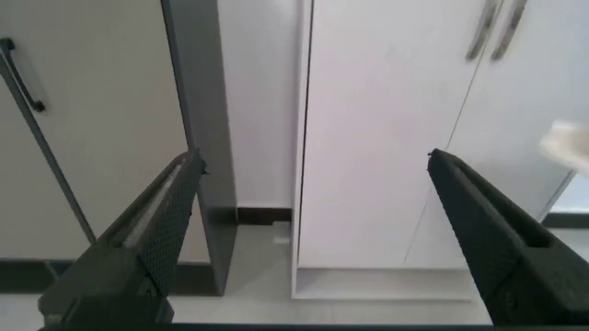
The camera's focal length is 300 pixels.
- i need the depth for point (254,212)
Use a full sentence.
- The z-distance from the camera to point (254,212) is 1062 mm.
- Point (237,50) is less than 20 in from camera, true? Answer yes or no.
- No.
